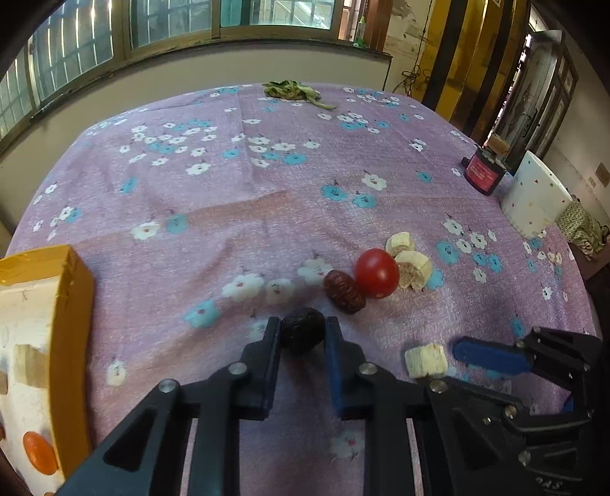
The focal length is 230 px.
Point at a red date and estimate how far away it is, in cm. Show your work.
Position in the image: (344, 292)
Edge pixels: (328, 272), (358, 311)
Apparent size = √((358 − 328)² + (311 − 272)²) = 49 px
True size ≈ 3.0 cm
Distance from the camera = focal length × true size ÷ apparent size = 230 × 3.0 ÷ 49 = 14.1 cm
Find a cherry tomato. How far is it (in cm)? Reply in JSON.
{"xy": [376, 273], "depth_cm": 13.4}
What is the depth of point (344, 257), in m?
0.164
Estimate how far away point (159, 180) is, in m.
0.203
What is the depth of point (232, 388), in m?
0.069
